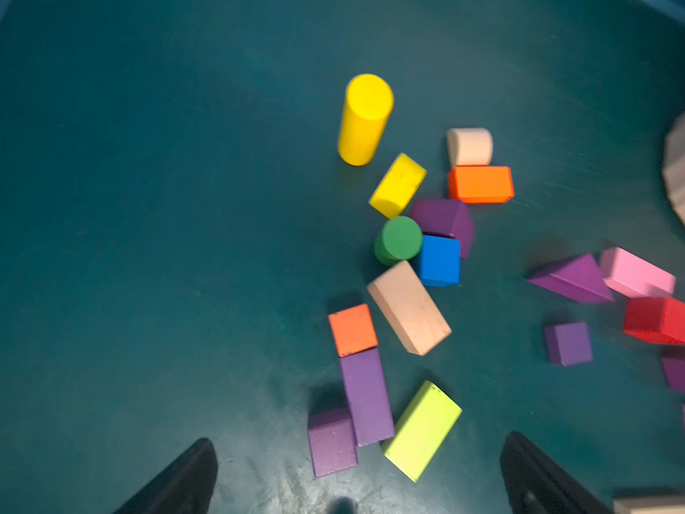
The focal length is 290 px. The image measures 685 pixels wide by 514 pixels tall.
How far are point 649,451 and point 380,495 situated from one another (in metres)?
0.24

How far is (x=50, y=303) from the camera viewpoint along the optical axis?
20.5 cm

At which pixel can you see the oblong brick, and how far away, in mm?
(367, 395), 198 mm

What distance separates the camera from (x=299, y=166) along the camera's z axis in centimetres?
24.0

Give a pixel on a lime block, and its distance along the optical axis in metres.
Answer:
(422, 430), 0.198 metres

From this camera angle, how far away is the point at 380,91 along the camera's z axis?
0.633ft

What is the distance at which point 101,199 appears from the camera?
0.22 meters

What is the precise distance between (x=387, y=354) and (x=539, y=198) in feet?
0.63

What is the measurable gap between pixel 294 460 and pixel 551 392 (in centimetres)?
21.4

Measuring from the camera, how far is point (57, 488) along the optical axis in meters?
0.18

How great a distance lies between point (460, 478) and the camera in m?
0.21

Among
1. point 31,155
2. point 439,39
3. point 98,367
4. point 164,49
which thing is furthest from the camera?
point 439,39

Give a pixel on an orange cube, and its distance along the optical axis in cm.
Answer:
[353,329], 20.6 cm

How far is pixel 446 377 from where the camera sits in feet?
0.72

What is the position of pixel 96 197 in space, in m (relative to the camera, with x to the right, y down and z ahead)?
(-0.177, -0.039, 0.220)

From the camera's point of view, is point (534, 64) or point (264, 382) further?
point (534, 64)

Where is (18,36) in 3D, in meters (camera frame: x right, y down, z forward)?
(-0.236, -0.151, 0.236)

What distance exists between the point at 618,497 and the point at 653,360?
0.376 ft

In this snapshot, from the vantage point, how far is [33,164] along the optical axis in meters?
0.22
